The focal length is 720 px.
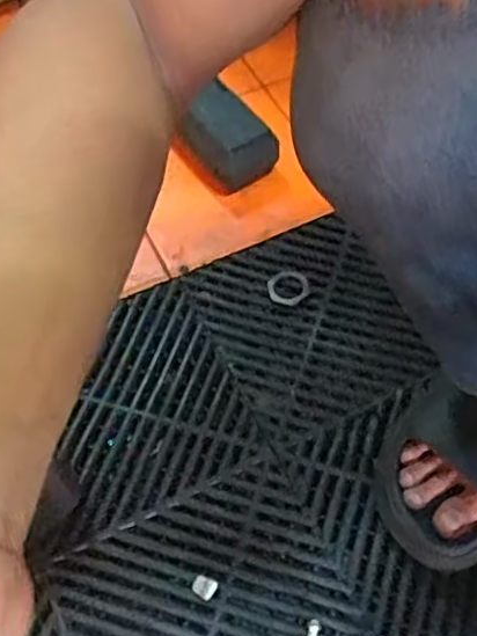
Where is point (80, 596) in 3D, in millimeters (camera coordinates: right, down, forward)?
(-121, 212, 541)

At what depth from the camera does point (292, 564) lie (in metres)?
0.547

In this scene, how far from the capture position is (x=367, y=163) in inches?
9.94

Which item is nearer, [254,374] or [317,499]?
[317,499]

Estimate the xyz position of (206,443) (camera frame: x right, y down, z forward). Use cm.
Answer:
(-2.7, 10.6, 60.2)

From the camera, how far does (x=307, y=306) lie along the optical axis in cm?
67.7

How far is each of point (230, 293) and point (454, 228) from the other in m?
0.414

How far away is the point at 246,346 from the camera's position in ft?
2.152

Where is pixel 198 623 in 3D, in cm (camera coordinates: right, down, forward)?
(-3.0, 23.0, 52.8)

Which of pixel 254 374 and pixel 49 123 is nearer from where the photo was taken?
pixel 49 123

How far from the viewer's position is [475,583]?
0.526m

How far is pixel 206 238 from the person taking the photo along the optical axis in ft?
2.344

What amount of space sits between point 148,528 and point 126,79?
0.392 metres

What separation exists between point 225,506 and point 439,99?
1.364 feet

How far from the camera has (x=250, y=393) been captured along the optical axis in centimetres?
62.7

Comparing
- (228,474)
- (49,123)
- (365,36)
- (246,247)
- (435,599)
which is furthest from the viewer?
(246,247)

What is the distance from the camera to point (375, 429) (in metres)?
0.608

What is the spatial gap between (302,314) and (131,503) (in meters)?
0.232

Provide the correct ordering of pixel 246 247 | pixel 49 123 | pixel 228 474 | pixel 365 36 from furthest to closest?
pixel 246 247, pixel 228 474, pixel 49 123, pixel 365 36

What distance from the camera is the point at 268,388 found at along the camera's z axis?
2.060 feet

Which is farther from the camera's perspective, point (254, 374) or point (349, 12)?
point (254, 374)

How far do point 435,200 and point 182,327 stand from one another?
427 mm

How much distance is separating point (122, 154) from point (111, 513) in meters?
0.378
